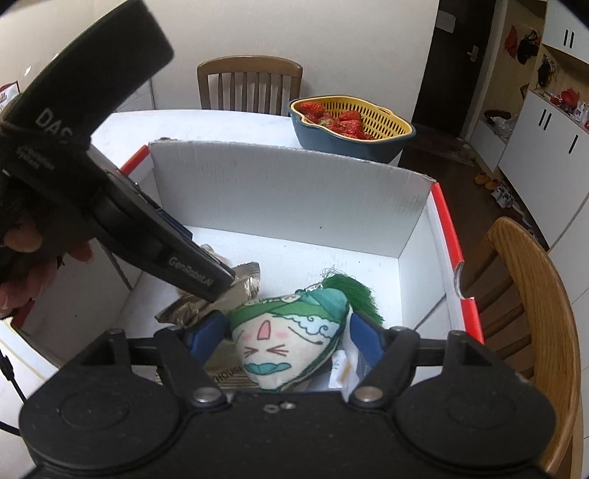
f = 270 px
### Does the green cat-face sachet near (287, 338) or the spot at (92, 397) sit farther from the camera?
the green cat-face sachet near (287, 338)

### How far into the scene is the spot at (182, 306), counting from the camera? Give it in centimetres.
18.9 cm

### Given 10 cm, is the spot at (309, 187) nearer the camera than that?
no

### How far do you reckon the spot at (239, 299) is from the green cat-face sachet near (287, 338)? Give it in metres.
0.077 m

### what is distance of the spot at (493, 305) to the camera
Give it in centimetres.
110.4 cm

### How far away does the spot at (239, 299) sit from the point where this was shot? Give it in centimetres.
20.9 cm

